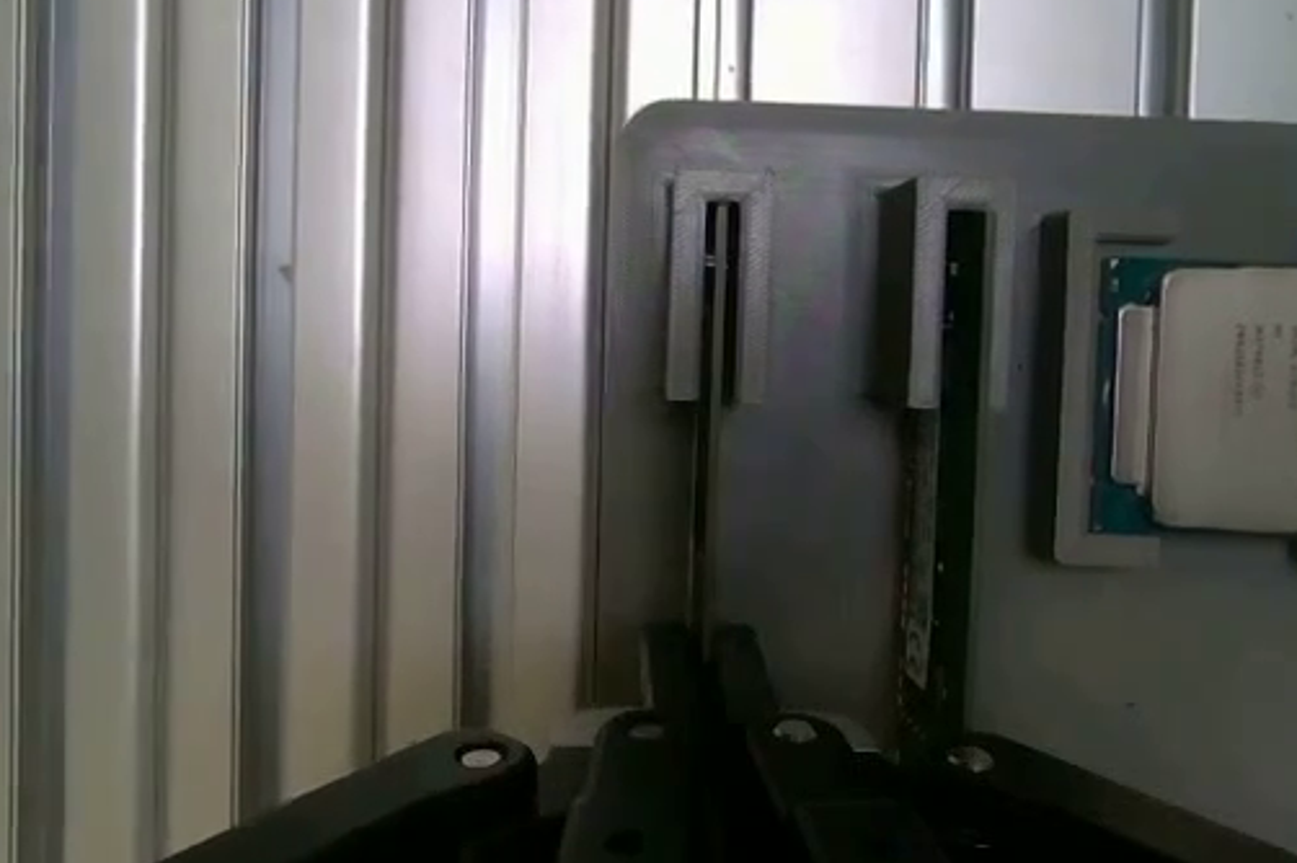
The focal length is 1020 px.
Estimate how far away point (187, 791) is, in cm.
17.8
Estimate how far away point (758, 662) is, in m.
0.133
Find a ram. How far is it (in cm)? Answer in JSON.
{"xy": [931, 484], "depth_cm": 16.1}
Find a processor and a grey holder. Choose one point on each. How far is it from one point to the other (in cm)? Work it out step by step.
Processor: at (1269, 396), depth ~ 16.1 cm
Grey holder: at (830, 561), depth ~ 17.4 cm
Gap in the image plane ~ 7.4 cm
Depth gap = 17.4 - 16.1 = 1.3 cm
Total distance = sqrt(gap in the image plane**2 + depth gap**2) = sqrt(7.4**2 + 1.3**2) = 7.5 cm
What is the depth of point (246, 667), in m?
0.179
